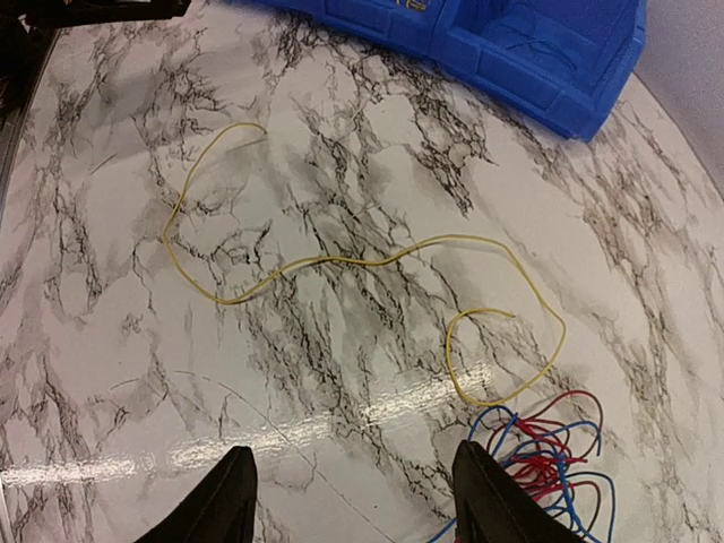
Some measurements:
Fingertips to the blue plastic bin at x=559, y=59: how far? about 0.430m
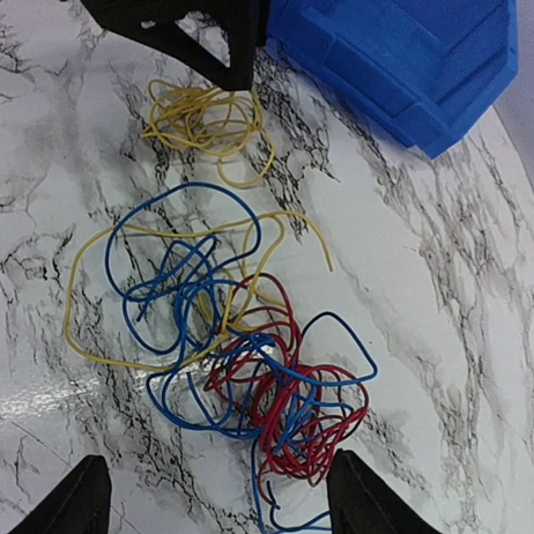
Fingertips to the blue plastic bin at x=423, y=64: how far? about 0.411m
